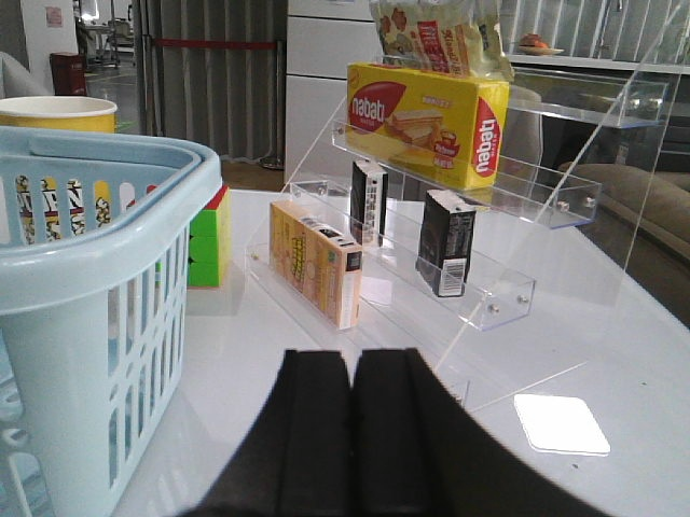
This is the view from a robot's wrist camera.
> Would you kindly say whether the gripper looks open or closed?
Closed, or nearly so
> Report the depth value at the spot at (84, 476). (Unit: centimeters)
26.7
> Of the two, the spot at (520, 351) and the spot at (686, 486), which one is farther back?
spot at (520, 351)
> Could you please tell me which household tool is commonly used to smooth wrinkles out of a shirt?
A clothes iron
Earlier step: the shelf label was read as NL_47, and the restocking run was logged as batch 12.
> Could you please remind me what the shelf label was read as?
NL_47
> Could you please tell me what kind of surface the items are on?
A smooth white tabletop
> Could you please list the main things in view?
A light blue plastic basket, a clear tiered rack, a yellow Nabati box, a snack packet, an orange box, two small black boxes and dark gripper fingers are in view.
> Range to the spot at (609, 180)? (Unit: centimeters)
40.5
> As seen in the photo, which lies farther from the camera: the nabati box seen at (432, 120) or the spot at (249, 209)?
spot at (249, 209)
